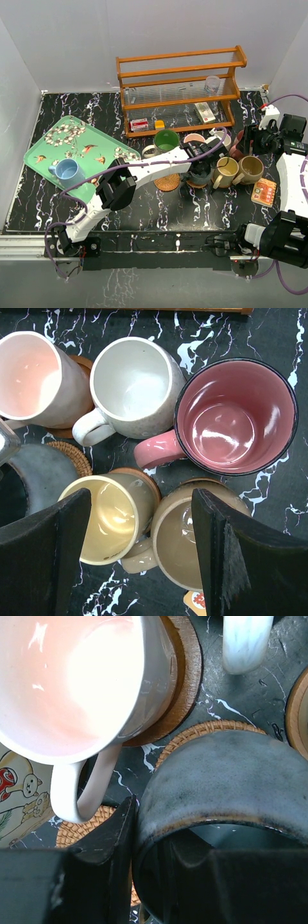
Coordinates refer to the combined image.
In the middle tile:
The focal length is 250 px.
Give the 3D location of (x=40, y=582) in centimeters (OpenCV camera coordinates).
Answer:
(-3.6, 3.8, 7.9)

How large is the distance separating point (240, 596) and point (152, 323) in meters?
0.330

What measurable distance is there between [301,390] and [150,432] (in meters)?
0.183

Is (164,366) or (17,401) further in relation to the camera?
(17,401)

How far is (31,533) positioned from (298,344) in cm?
33.5

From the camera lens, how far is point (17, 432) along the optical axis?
1.168ft

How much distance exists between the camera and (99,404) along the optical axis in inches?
9.17

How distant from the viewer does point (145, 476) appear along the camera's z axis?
31.5 centimetres

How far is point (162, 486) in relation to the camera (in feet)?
1.043

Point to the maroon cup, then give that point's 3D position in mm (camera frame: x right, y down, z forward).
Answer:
[237, 414], at (95, -54, 288)

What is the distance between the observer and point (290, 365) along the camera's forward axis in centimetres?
29.1

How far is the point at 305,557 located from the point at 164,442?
6.22 inches

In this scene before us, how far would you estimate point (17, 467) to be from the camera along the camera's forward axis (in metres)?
0.232

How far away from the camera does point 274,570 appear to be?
54 mm

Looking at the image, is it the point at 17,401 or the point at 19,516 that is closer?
the point at 19,516

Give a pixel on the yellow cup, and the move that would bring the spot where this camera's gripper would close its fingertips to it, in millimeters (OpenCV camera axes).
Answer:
(106, 520), offset (-51, 55, 167)

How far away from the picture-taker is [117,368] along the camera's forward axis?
26.1 cm

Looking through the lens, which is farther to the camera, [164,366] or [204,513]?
[164,366]

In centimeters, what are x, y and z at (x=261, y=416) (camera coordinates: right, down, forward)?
(10.2, -4.4, 23.8)
